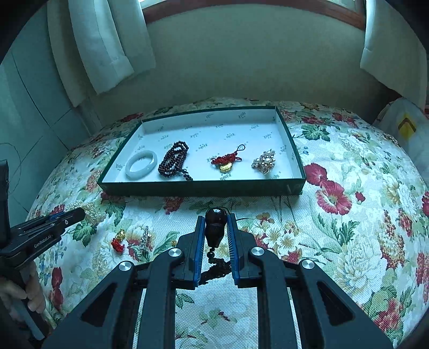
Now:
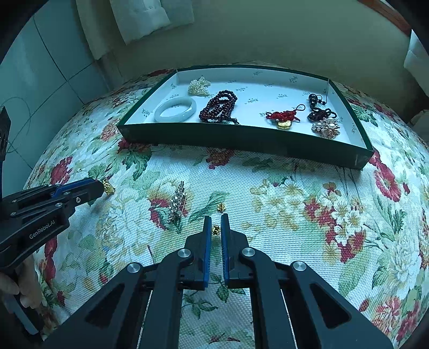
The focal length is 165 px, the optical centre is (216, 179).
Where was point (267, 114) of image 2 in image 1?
[212, 159]
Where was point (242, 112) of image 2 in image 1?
[192, 160]
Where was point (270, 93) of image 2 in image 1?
[219, 135]
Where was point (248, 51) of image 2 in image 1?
[208, 87]
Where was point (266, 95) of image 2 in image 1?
[215, 138]
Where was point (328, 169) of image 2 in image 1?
[263, 201]
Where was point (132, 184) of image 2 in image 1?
[114, 229]
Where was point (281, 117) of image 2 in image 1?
[222, 161]
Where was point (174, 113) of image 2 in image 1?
[140, 167]
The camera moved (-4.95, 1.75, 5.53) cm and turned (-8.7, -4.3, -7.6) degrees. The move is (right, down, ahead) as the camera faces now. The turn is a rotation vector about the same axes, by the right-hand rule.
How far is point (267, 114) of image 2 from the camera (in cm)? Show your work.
Same point in image 1: (212, 159)
Lens distortion: too large to triangulate
Depth: about 20.8 cm
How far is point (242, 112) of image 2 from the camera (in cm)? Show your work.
Same point in image 1: (192, 160)
Lens distortion: too large to triangulate
Depth: about 22.2 cm
